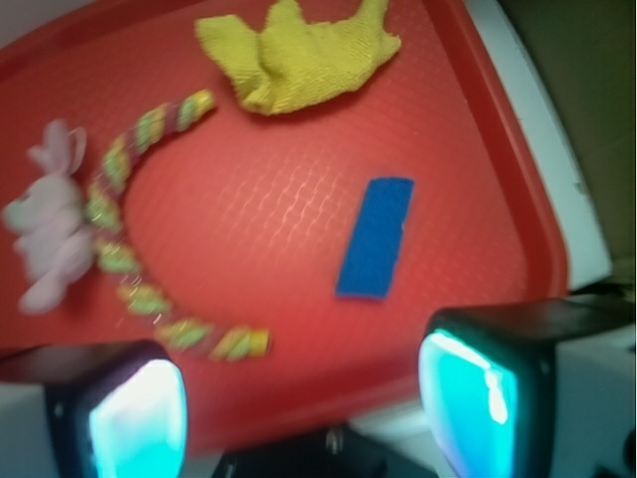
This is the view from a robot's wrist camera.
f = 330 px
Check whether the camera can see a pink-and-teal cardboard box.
no
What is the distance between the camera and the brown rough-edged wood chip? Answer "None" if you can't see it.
None
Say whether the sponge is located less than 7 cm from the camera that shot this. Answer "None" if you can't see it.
no
